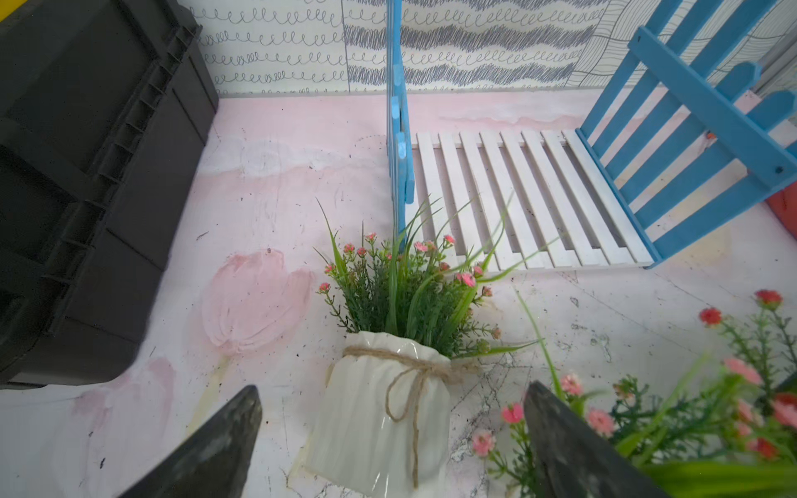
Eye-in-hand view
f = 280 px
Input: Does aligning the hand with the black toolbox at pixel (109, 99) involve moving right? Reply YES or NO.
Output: NO
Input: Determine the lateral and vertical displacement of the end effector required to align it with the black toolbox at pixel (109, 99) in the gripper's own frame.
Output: left by 24.6 cm, up by 8.3 cm
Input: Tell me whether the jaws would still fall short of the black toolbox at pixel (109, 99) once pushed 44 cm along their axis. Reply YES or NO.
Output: NO
